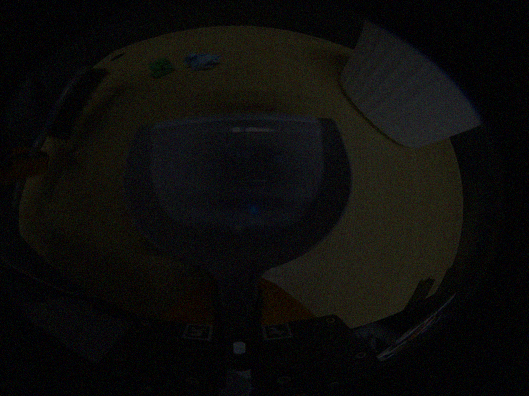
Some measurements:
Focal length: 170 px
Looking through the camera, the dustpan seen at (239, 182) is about 15.0 centimeters away.
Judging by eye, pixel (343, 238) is 16.4 centimeters from the camera.
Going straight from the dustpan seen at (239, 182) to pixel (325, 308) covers 20.2 centimeters.
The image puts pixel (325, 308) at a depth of 15.0 centimeters.
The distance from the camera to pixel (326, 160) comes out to 16.2 centimeters.
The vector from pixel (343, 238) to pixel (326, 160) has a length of 9.6 centimeters.
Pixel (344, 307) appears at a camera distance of 15.4 centimeters.
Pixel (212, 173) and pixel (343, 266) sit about 18.3 centimeters from each other.
